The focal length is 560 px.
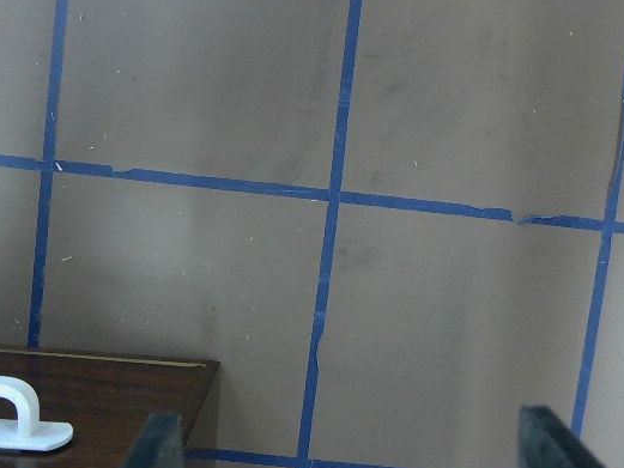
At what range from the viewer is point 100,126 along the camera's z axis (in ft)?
1.519

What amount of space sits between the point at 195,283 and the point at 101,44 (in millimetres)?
215

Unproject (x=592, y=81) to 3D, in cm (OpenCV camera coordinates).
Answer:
(23.6, -12.8, 46.8)

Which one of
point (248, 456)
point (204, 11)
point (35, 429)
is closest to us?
point (35, 429)

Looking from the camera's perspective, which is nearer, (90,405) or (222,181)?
(90,405)

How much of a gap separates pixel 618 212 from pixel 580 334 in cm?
11.1

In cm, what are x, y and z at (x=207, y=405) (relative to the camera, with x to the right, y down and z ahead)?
(-9.1, 15.0, 48.8)

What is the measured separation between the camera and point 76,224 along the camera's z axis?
47.1 cm

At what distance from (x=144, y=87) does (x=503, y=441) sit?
43.7cm

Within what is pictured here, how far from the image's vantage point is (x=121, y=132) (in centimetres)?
46.4

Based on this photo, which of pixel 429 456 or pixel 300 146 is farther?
pixel 429 456

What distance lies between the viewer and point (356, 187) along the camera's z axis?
0.473 metres

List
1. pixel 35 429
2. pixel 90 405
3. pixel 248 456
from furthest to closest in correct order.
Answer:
pixel 248 456 > pixel 90 405 > pixel 35 429

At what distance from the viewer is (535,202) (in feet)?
1.567

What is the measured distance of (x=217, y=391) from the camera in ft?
1.601

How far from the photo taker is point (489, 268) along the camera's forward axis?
0.483 m

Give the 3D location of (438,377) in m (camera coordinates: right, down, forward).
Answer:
(0.111, 0.126, 0.491)

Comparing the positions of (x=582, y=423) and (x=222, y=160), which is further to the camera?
(x=582, y=423)

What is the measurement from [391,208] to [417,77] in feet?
0.369

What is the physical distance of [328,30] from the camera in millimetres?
459

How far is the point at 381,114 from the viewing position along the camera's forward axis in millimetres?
467

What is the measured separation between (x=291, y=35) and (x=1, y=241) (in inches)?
11.89

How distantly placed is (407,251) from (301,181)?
4.32 inches
